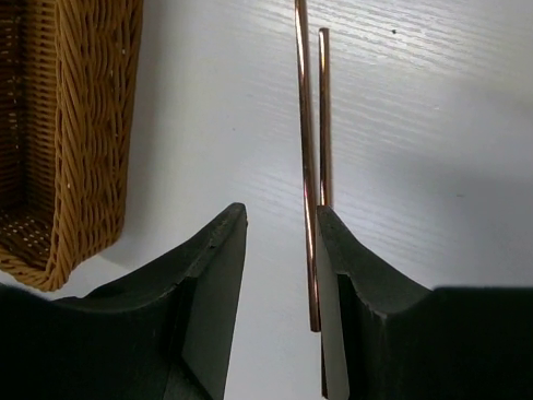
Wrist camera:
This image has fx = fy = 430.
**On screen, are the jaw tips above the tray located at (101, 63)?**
no

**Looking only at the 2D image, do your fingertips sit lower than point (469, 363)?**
no

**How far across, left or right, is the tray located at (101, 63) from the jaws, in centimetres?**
11.4cm left

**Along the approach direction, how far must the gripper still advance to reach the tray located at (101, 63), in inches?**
5.1in

